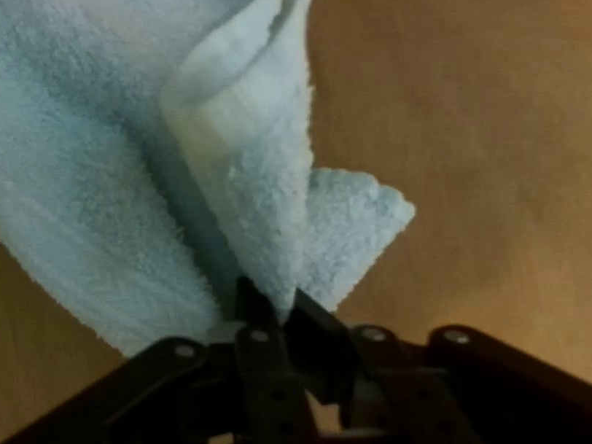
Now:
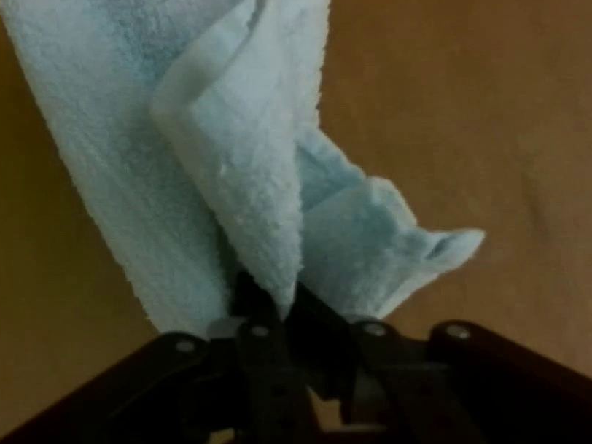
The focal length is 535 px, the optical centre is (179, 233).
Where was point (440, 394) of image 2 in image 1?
on the gripper
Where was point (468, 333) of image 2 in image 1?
on the gripper
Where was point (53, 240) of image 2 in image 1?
out of view
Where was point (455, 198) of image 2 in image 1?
hidden
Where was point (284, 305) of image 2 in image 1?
on the gripper
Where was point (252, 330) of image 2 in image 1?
on the gripper
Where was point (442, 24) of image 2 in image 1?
out of view
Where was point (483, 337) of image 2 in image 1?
on the gripper
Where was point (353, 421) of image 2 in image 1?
on the gripper
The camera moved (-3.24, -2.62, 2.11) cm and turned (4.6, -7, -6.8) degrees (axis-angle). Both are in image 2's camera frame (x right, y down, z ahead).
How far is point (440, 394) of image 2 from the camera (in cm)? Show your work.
Match in image 1: it moves with the camera, so can't triangulate
Depth ≈ 9.4 cm
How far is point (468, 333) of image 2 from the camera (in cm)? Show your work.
Match in image 1: it moves with the camera, so can't triangulate
Depth ≈ 12.2 cm
